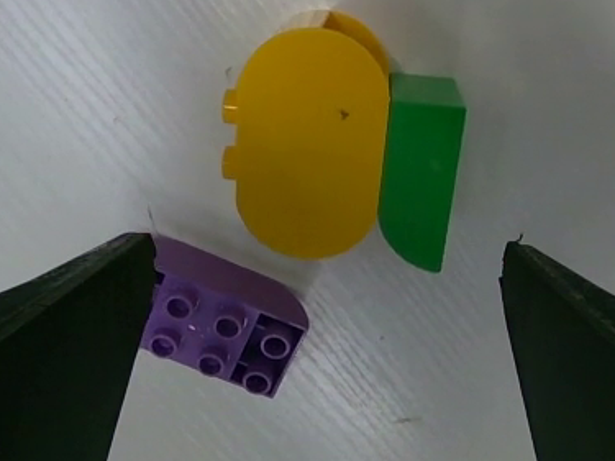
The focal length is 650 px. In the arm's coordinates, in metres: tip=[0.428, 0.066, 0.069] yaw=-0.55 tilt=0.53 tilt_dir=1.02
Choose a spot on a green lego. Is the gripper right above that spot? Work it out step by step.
Green lego: at (427, 110)
Going straight down, the gripper lands at: (327, 211)
Error right in the image ≈ 0.025 m
Error up in the image ≈ 0.027 m
Image right, in the arm's axes = (cos(yaw), sin(yaw)) = (cos(-0.55), sin(-0.55)) = (0.853, -0.523)
Image up, in the arm's axes = (-sin(yaw), cos(yaw)) = (0.523, 0.853)
Move = error right * image right + error up * image up = 0.025 * (0.853, -0.523) + 0.027 * (0.523, 0.853) = (0.035, 0.010) m
Target = tip + move = (0.428, 0.066) + (0.035, 0.010) = (0.463, 0.076) m
Length of the move = sqrt(0.035^2 + 0.010^2) = 0.036 m
Lined up (within 0.02 m)? 0.036 >= 0.02, so no
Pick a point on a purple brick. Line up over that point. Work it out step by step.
Purple brick: at (223, 319)
Going straight down, the gripper lands at: (327, 211)
Error right in the image ≈ -0.033 m
Error up in the image ≈ -0.041 m
Image right, in the arm's axes = (cos(yaw), sin(yaw)) = (cos(-0.55), sin(-0.55)) = (0.853, -0.523)
Image up, in the arm's axes = (-sin(yaw), cos(yaw)) = (0.523, 0.853)
Move = error right * image right + error up * image up = -0.033 * (0.853, -0.523) + (-0.041) * (0.523, 0.853) = (-0.050, -0.018) m
Target = tip + move = (0.428, 0.066) + (-0.050, -0.018) = (0.378, 0.048) m
Length of the move = sqrt((-0.050)^2 + (-0.018)^2) = 0.053 m
Lined up before moving (within 0.02 m)? 0.053 >= 0.02, so no
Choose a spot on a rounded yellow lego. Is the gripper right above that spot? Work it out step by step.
Rounded yellow lego: at (307, 109)
Going straight down, the gripper lands at: (327, 211)
Error right in the image ≈ -0.005 m
Error up in the image ≈ 0.027 m
Image right, in the arm's axes = (cos(yaw), sin(yaw)) = (cos(-0.55), sin(-0.55)) = (0.853, -0.523)
Image up, in the arm's axes = (-sin(yaw), cos(yaw)) = (0.523, 0.853)
Move = error right * image right + error up * image up = -0.005 * (0.853, -0.523) + 0.027 * (0.523, 0.853) = (0.010, 0.026) m
Target = tip + move = (0.428, 0.066) + (0.010, 0.026) = (0.438, 0.092) m
Length of the move = sqrt(0.010^2 + 0.026^2) = 0.028 m
Lined up (within 0.02 m)? 0.028 >= 0.02, so no
